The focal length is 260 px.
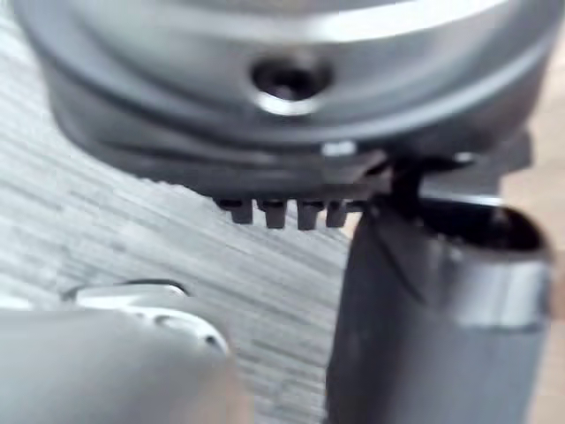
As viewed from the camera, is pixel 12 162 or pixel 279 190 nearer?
pixel 279 190

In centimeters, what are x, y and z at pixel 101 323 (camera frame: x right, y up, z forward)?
(-12.1, -5.9, 16.5)

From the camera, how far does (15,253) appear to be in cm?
43.0

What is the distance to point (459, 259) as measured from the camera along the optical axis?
42mm

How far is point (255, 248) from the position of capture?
22.84 inches

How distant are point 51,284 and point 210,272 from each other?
258 mm

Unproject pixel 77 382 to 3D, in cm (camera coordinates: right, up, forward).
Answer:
(-10.0, -7.0, 12.0)

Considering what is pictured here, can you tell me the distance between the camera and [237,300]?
557 millimetres

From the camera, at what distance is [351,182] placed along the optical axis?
0.204 ft

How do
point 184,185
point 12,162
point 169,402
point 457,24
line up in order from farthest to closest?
point 12,162 > point 169,402 > point 184,185 > point 457,24

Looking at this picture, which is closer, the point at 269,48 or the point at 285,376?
the point at 269,48

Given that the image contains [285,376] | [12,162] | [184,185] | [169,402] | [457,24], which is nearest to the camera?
[457,24]

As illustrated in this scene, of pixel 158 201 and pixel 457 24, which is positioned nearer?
pixel 457 24

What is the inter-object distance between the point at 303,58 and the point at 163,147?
0.032 m

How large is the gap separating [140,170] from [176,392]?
0.468 feet

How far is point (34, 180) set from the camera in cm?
44.7

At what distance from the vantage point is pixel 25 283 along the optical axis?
0.432 m

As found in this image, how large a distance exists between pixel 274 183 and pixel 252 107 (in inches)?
0.86

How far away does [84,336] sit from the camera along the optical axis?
5.78 inches

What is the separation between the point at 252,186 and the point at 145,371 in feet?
0.470

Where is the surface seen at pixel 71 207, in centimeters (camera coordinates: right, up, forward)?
(-39.5, 3.8, 46.4)

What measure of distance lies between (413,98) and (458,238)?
0.026 metres

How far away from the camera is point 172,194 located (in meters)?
0.527
